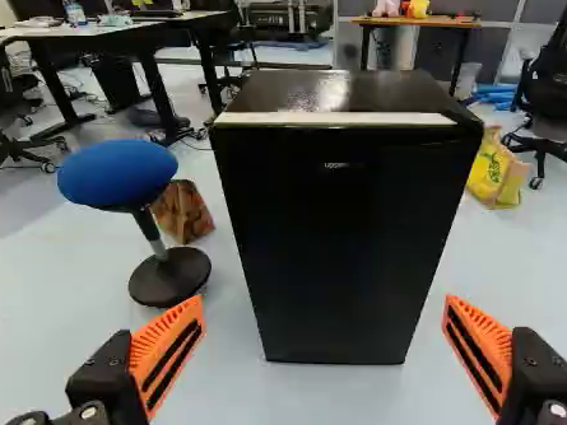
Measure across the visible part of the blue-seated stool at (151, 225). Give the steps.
Actual size ~ 58.5 cm
Opposite edges: (96, 144), (196, 292)
Size in the image = sqrt((196 - 96)**2 + (292 - 144)**2) = 179 px
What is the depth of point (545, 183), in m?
1.852
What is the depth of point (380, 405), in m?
0.912
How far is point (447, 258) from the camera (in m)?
1.372
